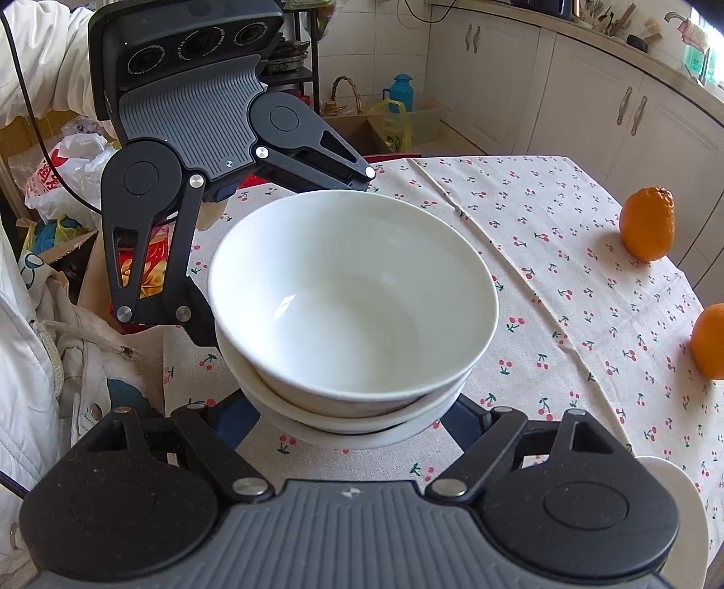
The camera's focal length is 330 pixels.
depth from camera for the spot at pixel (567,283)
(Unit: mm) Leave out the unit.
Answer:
271
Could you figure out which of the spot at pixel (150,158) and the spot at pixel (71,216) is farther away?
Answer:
spot at pixel (71,216)
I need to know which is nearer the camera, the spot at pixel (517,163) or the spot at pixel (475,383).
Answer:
spot at pixel (475,383)
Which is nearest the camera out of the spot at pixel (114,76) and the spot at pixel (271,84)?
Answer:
spot at pixel (114,76)
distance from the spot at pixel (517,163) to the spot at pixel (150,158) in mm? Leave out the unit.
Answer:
455
